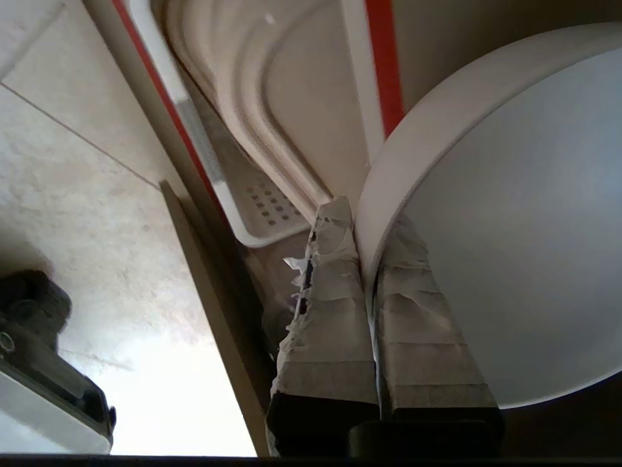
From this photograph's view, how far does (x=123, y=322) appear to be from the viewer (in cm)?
76.3

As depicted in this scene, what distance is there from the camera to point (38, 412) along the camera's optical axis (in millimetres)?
470

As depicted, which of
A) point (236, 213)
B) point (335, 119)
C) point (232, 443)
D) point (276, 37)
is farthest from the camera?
point (232, 443)

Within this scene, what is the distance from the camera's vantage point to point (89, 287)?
698mm

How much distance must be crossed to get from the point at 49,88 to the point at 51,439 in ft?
1.387

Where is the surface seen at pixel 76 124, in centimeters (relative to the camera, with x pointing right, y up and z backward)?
(-30.8, 14.4, -56.6)

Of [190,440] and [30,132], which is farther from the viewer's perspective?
[190,440]

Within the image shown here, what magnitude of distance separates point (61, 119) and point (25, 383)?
0.324 m

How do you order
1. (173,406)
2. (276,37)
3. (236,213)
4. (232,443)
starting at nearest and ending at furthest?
1. (276,37)
2. (236,213)
3. (173,406)
4. (232,443)

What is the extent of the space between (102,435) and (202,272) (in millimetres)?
283

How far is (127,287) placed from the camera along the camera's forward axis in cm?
73.0

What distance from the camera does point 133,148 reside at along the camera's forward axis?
2.017ft

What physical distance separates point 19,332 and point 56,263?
0.195 m

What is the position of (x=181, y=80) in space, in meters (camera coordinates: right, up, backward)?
(-0.099, 0.117, -0.327)

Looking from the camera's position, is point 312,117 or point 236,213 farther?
point 236,213

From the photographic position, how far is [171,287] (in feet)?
2.525

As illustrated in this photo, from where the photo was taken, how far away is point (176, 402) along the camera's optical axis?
3.068ft

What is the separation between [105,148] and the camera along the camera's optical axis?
1.962 ft

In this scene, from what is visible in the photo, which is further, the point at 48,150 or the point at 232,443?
the point at 232,443

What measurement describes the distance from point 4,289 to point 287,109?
0.555m

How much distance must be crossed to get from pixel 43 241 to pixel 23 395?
10.01 inches

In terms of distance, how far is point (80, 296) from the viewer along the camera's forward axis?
70.0 cm

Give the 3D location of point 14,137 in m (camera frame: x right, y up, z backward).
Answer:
(-0.374, 0.121, -0.544)
